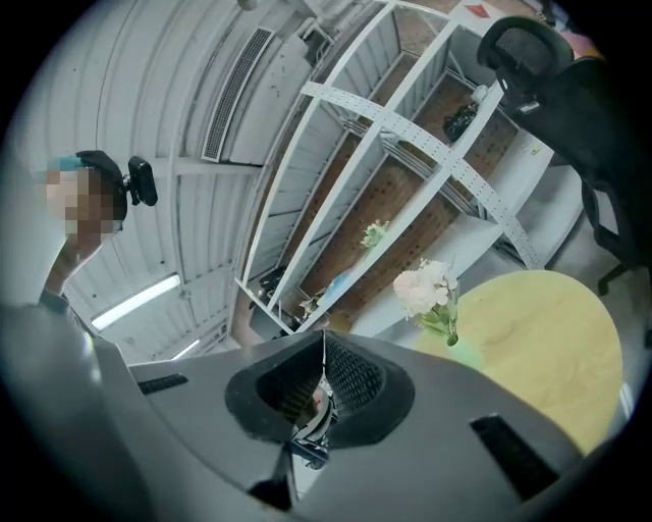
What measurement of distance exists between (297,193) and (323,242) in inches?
22.68

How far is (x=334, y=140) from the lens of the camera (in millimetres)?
1219

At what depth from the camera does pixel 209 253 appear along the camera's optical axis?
87.87 inches

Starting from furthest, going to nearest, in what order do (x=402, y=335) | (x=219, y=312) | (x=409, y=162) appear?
(x=219, y=312)
(x=402, y=335)
(x=409, y=162)

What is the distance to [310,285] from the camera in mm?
2141

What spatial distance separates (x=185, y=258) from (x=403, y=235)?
2912 millimetres

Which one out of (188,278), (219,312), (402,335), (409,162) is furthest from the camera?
(219,312)

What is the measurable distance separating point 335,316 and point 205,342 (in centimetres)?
507.9

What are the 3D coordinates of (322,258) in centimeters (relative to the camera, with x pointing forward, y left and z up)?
(189.1, 5.2, 0.4)

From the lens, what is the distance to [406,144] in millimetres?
1045

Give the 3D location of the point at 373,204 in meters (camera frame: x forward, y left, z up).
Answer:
(1.418, -0.455, 0.530)

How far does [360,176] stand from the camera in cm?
109.8

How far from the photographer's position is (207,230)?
1.923 meters

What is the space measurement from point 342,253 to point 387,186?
0.849 meters

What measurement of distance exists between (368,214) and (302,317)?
1.325 meters

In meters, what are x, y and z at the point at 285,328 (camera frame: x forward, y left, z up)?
(1.645, 0.469, -0.804)

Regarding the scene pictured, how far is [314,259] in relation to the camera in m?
1.886

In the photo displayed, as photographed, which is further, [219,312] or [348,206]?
[219,312]

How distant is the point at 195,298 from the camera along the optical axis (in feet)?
8.404

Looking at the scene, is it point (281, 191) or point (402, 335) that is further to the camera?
point (402, 335)

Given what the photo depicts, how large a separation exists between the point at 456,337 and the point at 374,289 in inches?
60.11

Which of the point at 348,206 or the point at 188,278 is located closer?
the point at 348,206

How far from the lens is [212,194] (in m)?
1.624
